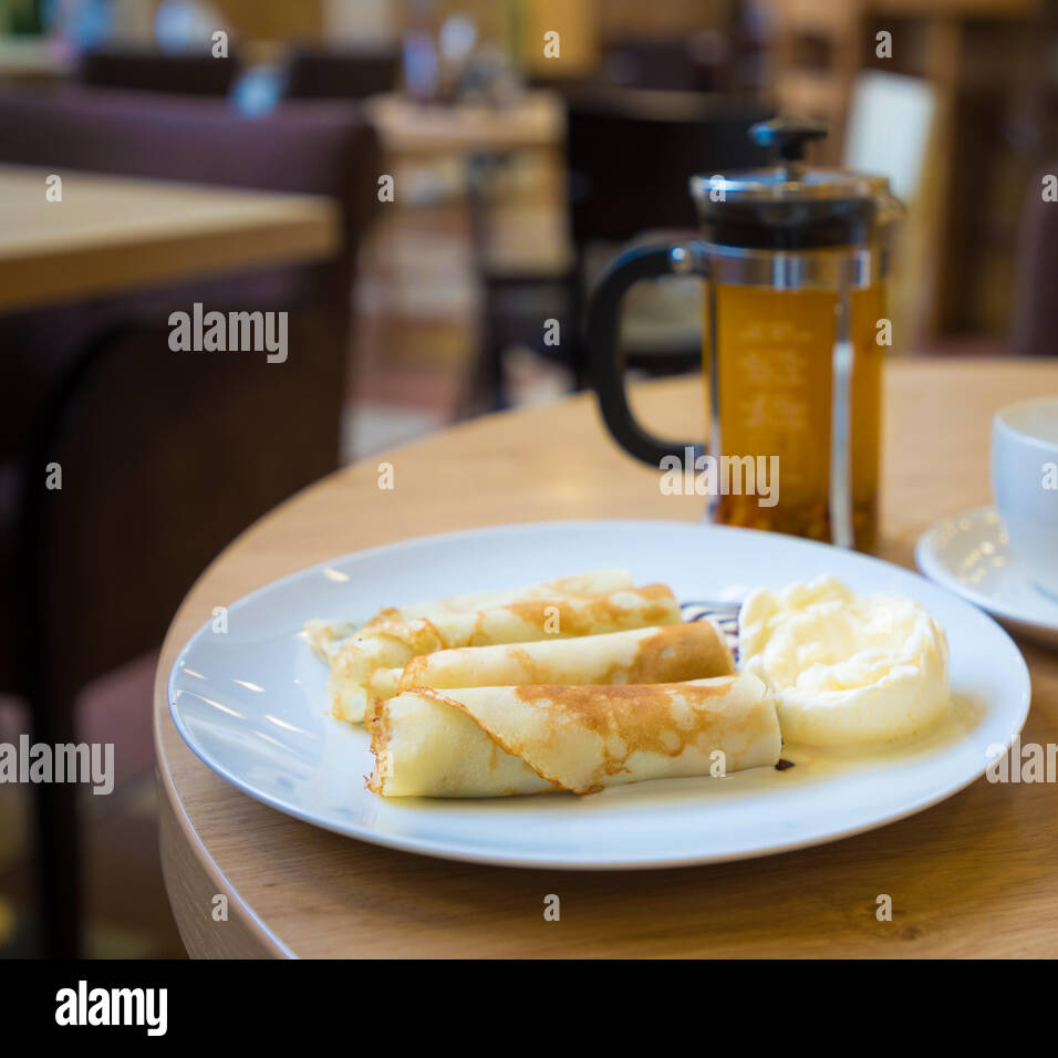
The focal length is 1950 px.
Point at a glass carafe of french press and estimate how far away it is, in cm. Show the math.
Location: (776, 341)
Opposite edges: (773, 529), (776, 120)
Apparent size = √((776 − 773)² + (529 − 120)²) = 409 px
Real size ≈ 16.7 cm
Distance = focal length × real size / apparent size = 1950 × 16.7 / 409 = 79.6 cm
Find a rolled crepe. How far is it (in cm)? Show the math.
Location: (567, 737)
Opposite edges: (372, 749), (777, 723)
Apparent size = √((777 − 372)² + (749 − 723)²) = 406 px
Real size ≈ 12.6 cm
Distance = focal length × real size / apparent size = 1950 × 12.6 / 406 = 60.5 cm
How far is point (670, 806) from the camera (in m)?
0.59
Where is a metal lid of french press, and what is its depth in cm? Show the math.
Location: (790, 197)
Opposite edges: (691, 195), (892, 197)
Apparent size = √((892 − 691)² + (197 − 195)²) = 201 px
Real size ≈ 8.0 cm
Distance = focal length × real size / apparent size = 1950 × 8.0 / 201 = 77.6 cm
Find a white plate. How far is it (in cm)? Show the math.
Location: (612, 827)
Opposite edges: (174, 694), (1026, 712)
Apparent size = √((1026 − 174)² + (712 − 694)²) = 852 px
Real size ≈ 27.1 cm
Distance = focal length × real size / apparent size = 1950 × 27.1 / 852 = 62.0 cm
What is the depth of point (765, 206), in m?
0.76
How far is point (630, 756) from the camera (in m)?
0.60
